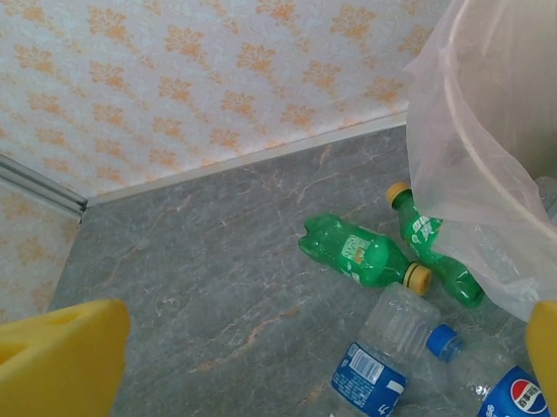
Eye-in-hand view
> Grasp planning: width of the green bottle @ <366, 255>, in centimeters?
5.6 centimeters.
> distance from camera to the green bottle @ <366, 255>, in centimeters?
43.3 centimeters.
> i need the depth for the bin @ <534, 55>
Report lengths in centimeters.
29.0 centimeters.
